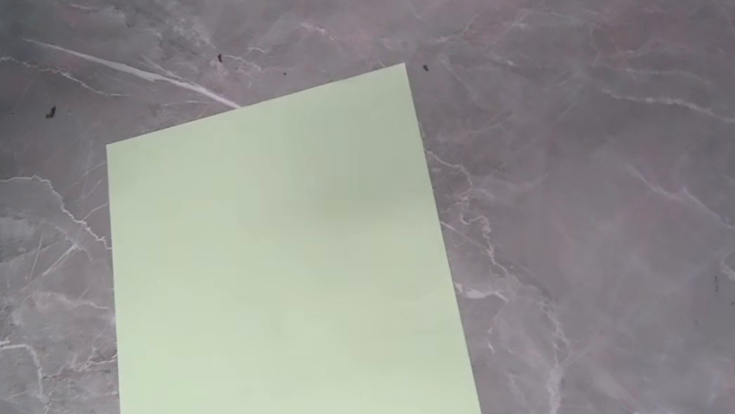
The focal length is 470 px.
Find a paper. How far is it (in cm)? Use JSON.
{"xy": [291, 346], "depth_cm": 27.4}
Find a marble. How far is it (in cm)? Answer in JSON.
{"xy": [712, 256], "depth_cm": 24.1}
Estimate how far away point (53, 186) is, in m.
0.329
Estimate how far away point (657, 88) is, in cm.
26.3
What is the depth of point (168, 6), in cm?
34.2
